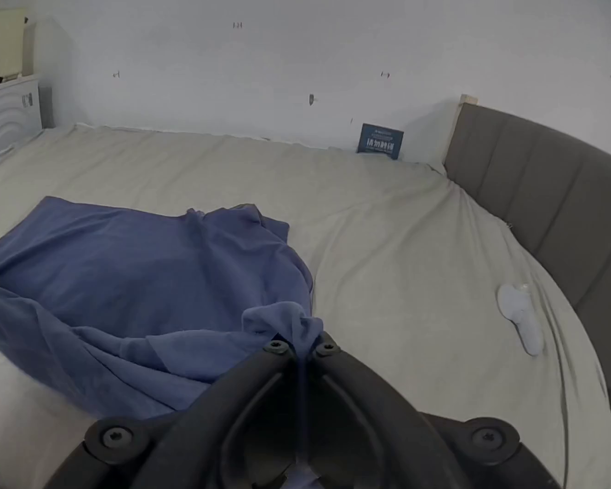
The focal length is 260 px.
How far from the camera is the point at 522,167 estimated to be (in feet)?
1.540

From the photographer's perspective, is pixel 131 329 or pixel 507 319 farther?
pixel 507 319

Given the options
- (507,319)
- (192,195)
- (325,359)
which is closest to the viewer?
(325,359)

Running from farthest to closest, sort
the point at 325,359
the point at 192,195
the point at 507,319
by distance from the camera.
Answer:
the point at 192,195 > the point at 507,319 > the point at 325,359

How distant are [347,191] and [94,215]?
1.823 ft

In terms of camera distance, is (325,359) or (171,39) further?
(171,39)

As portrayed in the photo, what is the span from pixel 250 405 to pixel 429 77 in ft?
3.786

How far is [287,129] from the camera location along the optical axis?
1015 millimetres

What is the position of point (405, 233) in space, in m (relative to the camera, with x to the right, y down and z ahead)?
(0.191, -0.018, 0.477)

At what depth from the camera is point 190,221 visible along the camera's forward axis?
39.7 centimetres

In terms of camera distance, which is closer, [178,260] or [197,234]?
[178,260]

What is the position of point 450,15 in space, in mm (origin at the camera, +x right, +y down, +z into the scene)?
(585, -885, 653)

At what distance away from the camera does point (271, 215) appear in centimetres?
47.6

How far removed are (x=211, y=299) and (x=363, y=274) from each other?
0.215 meters

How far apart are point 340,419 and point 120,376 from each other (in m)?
0.207

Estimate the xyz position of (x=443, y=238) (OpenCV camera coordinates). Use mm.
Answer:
(277, -7, 478)

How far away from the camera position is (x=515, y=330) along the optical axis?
306 mm

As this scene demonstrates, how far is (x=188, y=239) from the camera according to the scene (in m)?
0.380

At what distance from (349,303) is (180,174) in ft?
1.663

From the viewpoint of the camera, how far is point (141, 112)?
3.251 feet

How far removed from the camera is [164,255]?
0.345 m

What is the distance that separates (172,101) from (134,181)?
27.08 inches

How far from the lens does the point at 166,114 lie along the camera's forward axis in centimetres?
99.7
